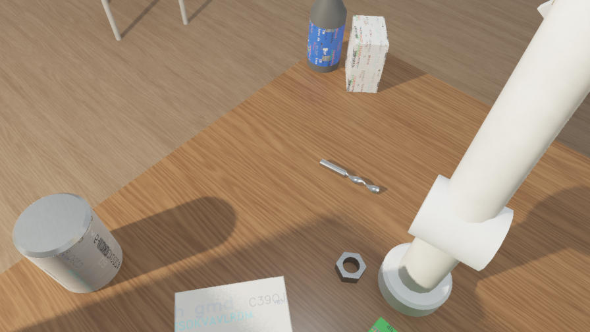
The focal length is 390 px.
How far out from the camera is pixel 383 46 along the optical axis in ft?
1.981

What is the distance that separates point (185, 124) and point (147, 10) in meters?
0.975

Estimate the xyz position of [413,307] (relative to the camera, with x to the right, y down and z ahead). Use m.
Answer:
(0.131, 0.157, 0.434)

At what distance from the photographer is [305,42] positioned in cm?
221.4

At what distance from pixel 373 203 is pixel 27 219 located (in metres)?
0.408

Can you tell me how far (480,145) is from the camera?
29.8cm

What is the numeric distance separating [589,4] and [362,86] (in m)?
0.452

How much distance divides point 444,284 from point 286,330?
230 mm

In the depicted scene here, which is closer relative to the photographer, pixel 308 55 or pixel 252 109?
pixel 252 109

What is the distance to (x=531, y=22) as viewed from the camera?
94.85 inches

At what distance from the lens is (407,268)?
42.2 centimetres

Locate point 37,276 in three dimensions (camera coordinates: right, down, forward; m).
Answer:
(-0.309, 0.133, 0.471)

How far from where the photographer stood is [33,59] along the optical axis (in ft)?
6.731

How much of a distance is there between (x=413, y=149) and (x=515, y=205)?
0.527 feet

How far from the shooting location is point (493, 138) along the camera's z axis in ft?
0.940

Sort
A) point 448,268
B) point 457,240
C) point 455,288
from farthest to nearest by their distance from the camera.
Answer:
1. point 455,288
2. point 448,268
3. point 457,240

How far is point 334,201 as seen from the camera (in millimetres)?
548

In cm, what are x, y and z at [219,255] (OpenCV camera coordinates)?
(-9.5, 11.3, 49.5)

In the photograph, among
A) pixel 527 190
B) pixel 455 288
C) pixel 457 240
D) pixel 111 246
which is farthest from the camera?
pixel 527 190

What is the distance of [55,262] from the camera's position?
0.388 m

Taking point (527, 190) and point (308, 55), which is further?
point (308, 55)

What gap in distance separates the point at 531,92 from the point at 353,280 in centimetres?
29.7

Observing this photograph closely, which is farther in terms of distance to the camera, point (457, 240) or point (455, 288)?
point (455, 288)
